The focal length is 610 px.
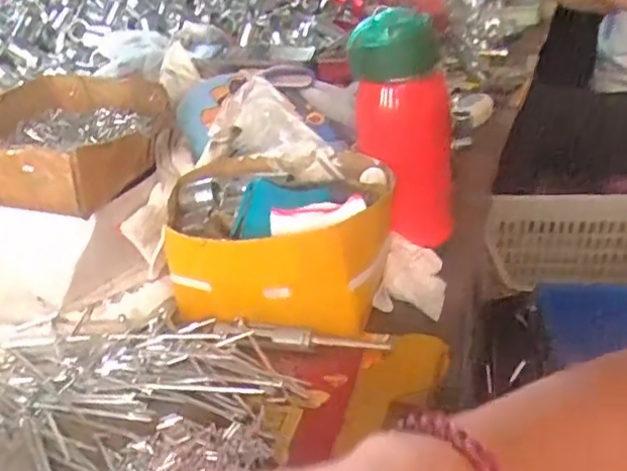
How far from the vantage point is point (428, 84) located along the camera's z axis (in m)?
0.495

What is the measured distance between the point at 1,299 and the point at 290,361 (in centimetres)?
30.3

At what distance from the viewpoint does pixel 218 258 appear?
1.438ft

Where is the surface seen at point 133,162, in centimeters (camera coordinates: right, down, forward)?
(-15.7, -6.4, 52.9)

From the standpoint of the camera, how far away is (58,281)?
1.811ft

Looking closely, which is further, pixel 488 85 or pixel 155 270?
pixel 488 85

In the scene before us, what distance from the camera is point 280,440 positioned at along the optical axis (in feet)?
1.261

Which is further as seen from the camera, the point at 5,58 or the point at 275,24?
the point at 275,24

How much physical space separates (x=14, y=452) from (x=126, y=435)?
7.5 cm

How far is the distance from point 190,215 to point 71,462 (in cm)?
20.8

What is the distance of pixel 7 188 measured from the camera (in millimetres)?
491

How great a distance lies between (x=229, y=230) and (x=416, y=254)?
0.531 feet

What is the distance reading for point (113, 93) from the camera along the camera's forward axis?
0.618m

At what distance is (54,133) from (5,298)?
17.2cm

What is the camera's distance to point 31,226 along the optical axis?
1.781ft

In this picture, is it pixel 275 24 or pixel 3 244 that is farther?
pixel 275 24

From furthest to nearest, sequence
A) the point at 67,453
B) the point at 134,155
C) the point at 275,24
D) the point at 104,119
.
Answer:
the point at 275,24, the point at 104,119, the point at 134,155, the point at 67,453

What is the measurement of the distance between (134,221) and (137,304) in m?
0.078

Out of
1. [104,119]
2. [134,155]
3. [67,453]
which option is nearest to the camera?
[67,453]

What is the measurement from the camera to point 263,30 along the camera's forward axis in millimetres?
907

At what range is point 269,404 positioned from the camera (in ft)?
1.338

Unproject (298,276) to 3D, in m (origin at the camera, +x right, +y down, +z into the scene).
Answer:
(-0.011, 0.029, 0.439)

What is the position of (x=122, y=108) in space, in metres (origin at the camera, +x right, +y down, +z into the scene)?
(-0.198, -0.131, 0.625)
